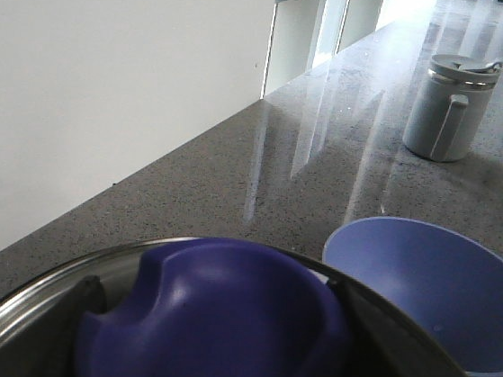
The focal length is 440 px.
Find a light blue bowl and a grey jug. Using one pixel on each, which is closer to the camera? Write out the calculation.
Light blue bowl: pixel (437, 274), depth: about 37.5 cm
Grey jug: pixel (453, 94), depth: about 55.7 cm
Depths: 37.5 < 55.7
Answer: light blue bowl
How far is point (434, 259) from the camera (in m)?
0.38
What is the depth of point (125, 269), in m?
0.19
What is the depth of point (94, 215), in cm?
45.1
